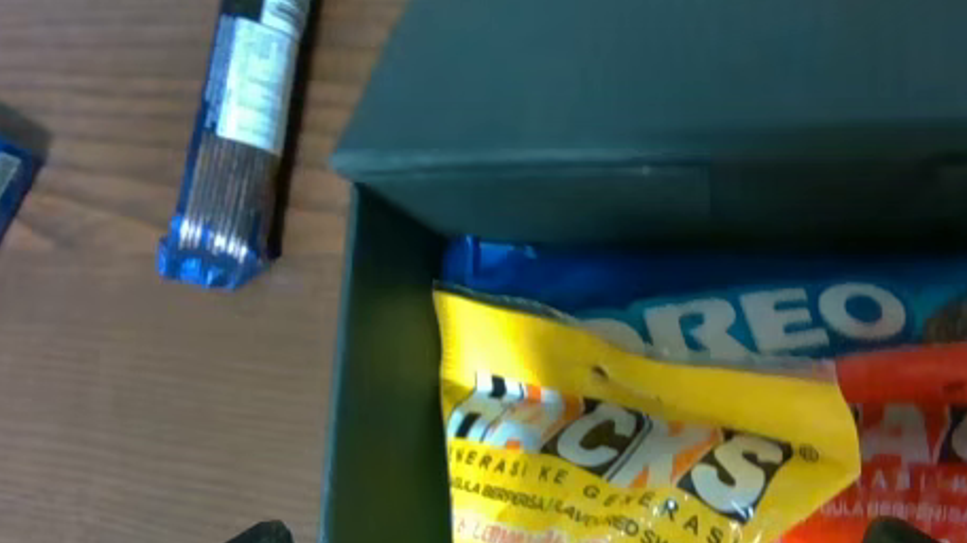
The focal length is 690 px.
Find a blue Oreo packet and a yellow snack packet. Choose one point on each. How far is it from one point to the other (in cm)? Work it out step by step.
Blue Oreo packet: pixel (728, 306), depth ~ 15.8 cm
Yellow snack packet: pixel (639, 465), depth ~ 14.6 cm
Gap in the image plane ~ 4.0 cm
Depth gap = 15.8 - 14.6 = 1.2 cm
Total distance = sqrt(gap in the image plane**2 + depth gap**2) = sqrt(4.0**2 + 1.2**2) = 4.2 cm
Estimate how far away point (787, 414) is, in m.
0.13
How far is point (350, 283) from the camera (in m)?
0.15
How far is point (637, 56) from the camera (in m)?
0.15
